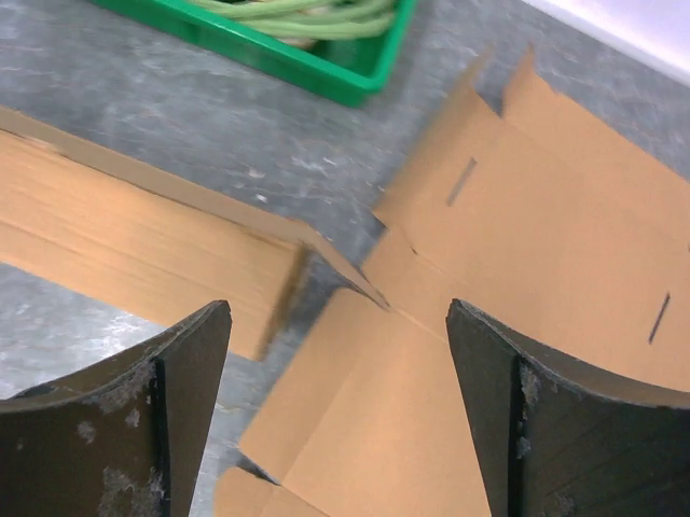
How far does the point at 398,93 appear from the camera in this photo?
0.441m

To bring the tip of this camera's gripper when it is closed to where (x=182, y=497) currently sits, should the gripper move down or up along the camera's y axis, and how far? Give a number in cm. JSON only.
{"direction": "down", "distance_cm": 4.3}

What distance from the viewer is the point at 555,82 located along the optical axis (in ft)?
1.564

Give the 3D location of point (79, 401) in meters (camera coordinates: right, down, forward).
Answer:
(-0.043, 0.023, 0.068)

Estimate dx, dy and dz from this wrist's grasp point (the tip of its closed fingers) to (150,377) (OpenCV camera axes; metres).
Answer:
(-0.039, 0.007, -0.060)

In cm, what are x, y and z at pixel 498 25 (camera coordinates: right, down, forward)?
(17.8, -26.8, 47.8)

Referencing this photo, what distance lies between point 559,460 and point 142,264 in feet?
0.593

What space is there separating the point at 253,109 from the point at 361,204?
0.463 ft

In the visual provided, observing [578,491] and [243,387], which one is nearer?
[578,491]

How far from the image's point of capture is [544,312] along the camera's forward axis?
0.423m

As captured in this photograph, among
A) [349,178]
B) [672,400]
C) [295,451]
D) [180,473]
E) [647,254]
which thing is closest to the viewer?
[672,400]

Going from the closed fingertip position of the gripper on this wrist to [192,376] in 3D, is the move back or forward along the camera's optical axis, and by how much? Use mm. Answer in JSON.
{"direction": "back", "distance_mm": 34}

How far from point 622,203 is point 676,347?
163 mm

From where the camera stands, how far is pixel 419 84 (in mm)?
447

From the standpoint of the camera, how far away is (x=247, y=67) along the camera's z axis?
419 mm

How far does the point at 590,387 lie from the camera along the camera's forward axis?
74 millimetres

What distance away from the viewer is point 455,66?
0.458 meters

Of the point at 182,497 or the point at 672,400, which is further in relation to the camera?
the point at 182,497

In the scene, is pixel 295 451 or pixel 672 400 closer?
pixel 672 400

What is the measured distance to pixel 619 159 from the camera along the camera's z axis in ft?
1.545

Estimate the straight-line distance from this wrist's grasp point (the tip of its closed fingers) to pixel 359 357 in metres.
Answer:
0.243

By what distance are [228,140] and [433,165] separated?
0.206 metres

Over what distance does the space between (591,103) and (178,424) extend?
0.543 metres

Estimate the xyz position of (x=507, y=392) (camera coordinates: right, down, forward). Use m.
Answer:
(0.039, 0.032, 0.099)

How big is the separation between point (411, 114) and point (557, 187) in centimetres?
17.7

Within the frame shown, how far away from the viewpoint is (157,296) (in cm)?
19.4

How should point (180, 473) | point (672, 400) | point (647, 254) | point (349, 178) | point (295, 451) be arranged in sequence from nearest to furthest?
point (672, 400) < point (180, 473) < point (295, 451) < point (349, 178) < point (647, 254)
